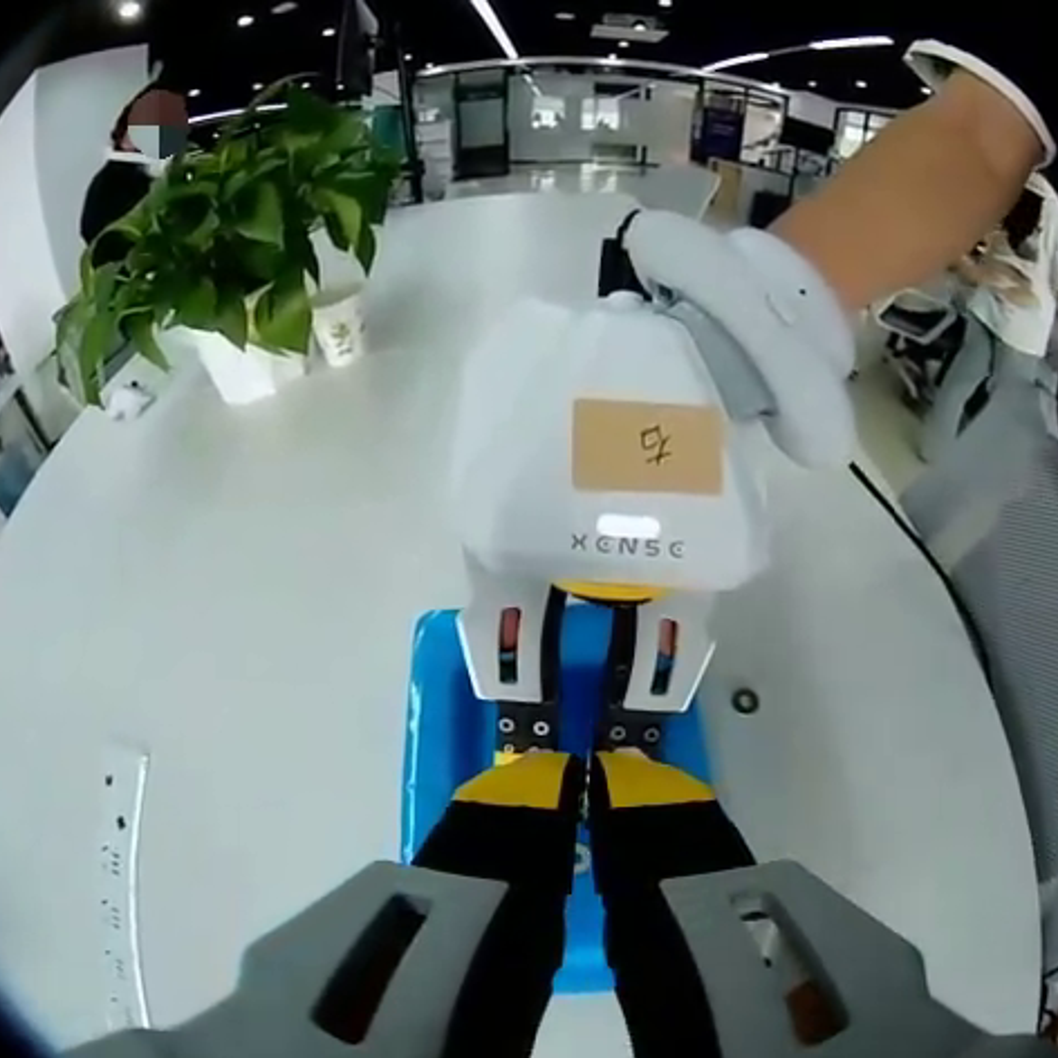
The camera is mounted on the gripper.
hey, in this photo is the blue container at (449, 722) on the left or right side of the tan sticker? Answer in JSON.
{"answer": "left"}

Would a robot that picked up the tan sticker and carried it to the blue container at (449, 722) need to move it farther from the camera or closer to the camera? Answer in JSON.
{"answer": "farther"}

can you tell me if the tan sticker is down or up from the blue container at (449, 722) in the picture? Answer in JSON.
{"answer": "up"}

